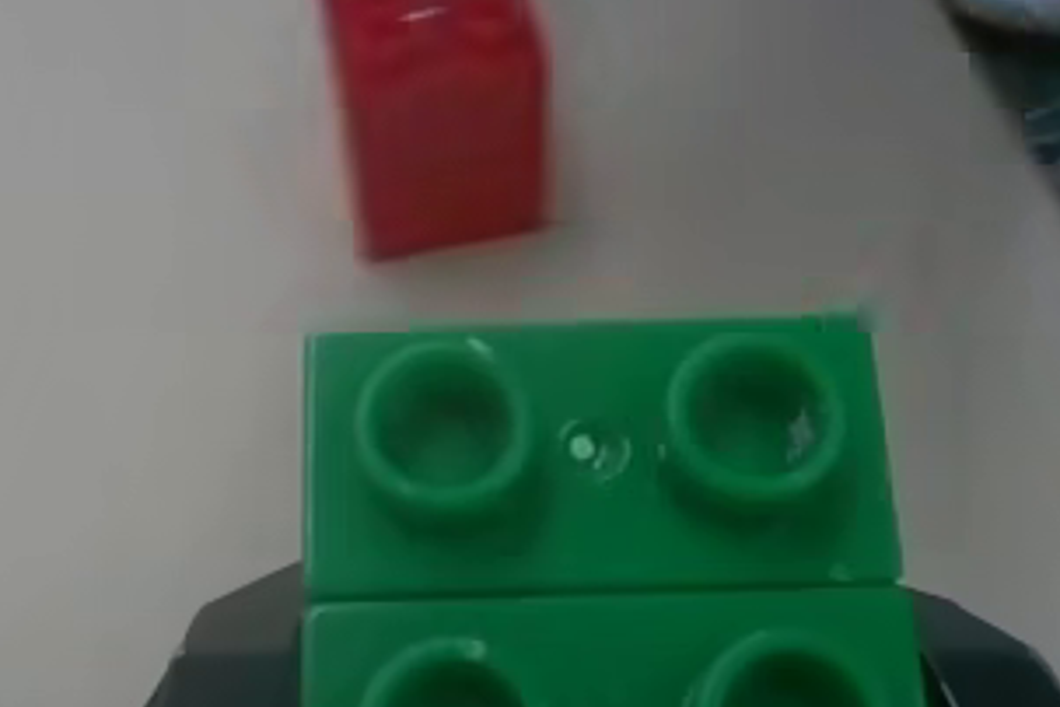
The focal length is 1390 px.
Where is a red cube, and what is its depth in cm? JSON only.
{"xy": [428, 19], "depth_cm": 18.5}
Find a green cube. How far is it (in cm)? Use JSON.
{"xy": [662, 449], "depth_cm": 7.8}
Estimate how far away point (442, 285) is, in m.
0.204
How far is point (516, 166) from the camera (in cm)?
19.6
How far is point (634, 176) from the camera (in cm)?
21.0
